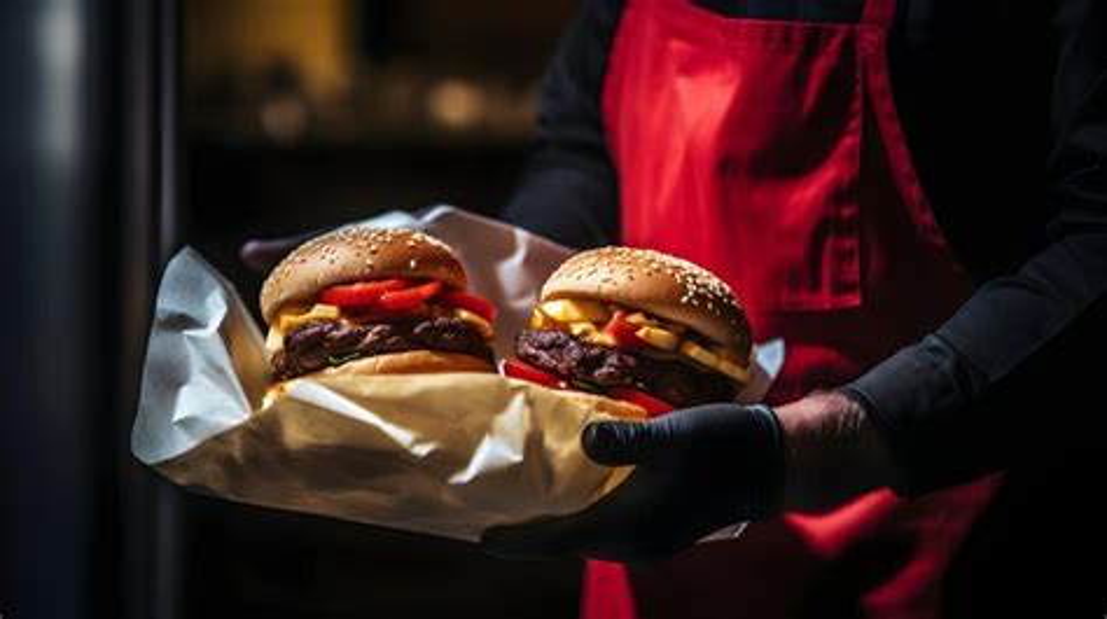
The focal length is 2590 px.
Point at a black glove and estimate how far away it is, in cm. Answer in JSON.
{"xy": [664, 487], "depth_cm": 127.3}
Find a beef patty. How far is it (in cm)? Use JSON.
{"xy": [372, 342], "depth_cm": 135.8}
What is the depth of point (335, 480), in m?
1.311
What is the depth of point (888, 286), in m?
1.451
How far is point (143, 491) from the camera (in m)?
1.240
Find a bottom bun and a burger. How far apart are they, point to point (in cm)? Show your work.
Bottom bun: pixel (409, 365), depth ≈ 135.2 cm
Burger: pixel (636, 332), depth ≈ 135.8 cm
Gap across the image ≈ 12.0 cm
Depth gap = 135.8 − 135.2 = 0.6 cm
Straight-line distance = √(gap across the image² + depth gap²) = √(12.0² + 0.6²) = 12.0 cm
